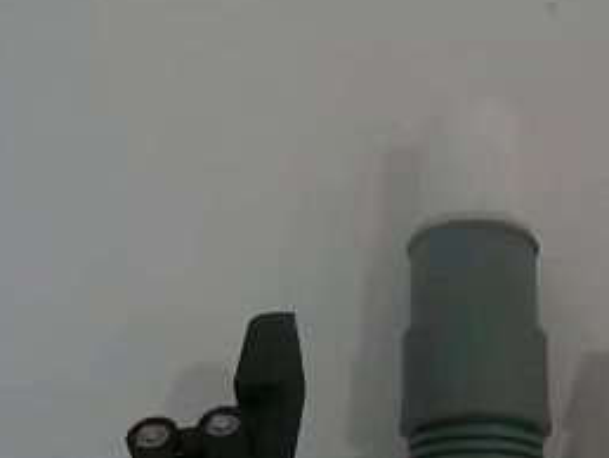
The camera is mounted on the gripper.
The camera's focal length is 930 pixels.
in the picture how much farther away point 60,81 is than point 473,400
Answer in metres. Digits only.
0.086
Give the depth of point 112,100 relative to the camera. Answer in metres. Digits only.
0.234
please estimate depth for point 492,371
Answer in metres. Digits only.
0.156
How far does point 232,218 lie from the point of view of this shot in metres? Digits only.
0.214
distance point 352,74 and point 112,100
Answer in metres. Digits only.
0.058
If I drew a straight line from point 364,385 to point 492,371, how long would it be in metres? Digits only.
0.041
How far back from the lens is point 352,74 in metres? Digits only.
0.226
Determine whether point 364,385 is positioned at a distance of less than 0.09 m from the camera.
No.
